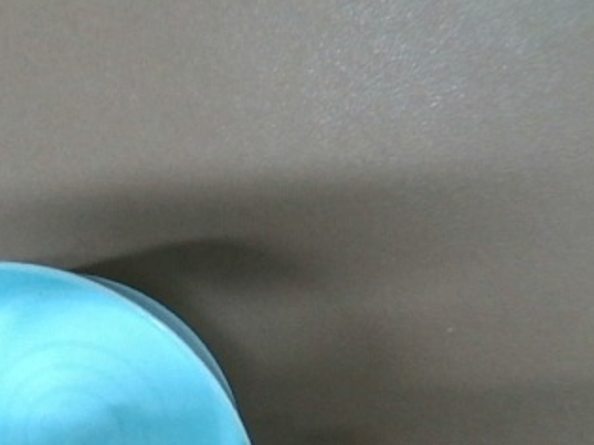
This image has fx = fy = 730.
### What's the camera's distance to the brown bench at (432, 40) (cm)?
roughly 19.2 cm

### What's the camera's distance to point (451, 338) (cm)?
roughly 19.9 cm

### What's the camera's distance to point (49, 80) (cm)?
roughly 19.8 cm

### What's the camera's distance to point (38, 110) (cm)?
roughly 19.9 cm

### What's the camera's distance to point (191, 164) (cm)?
roughly 19.8 cm

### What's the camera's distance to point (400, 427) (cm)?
roughly 20.3 cm

